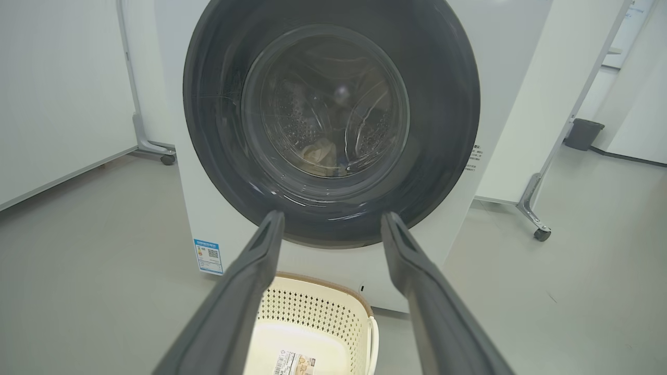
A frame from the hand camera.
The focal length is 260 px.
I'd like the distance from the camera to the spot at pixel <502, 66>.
368 mm

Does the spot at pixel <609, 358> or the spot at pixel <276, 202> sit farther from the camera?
The spot at pixel <609, 358>

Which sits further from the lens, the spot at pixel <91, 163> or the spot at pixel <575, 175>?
The spot at pixel <575, 175>

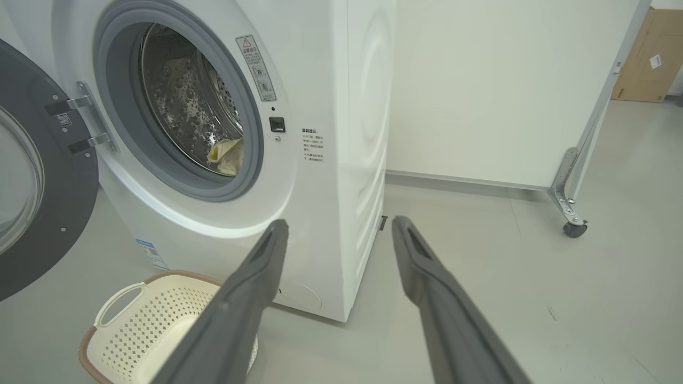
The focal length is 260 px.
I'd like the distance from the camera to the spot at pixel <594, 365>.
504 mm

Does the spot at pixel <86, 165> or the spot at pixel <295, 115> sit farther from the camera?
The spot at pixel <86, 165>

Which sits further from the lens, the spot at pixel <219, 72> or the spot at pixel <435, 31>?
The spot at pixel <435, 31>

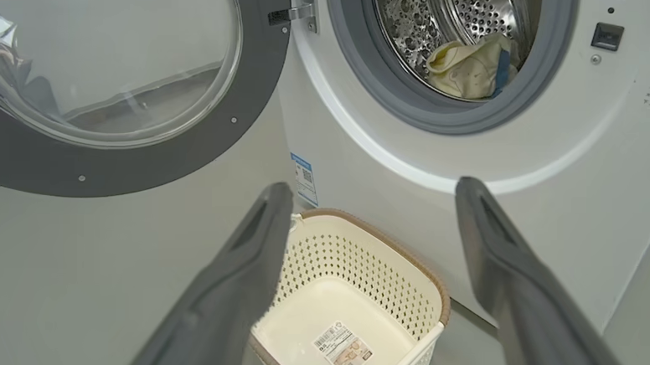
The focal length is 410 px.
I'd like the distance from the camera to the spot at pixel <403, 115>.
558 mm

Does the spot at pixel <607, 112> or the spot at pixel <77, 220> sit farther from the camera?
The spot at pixel <77, 220>

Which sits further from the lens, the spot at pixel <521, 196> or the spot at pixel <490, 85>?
The spot at pixel <490, 85>

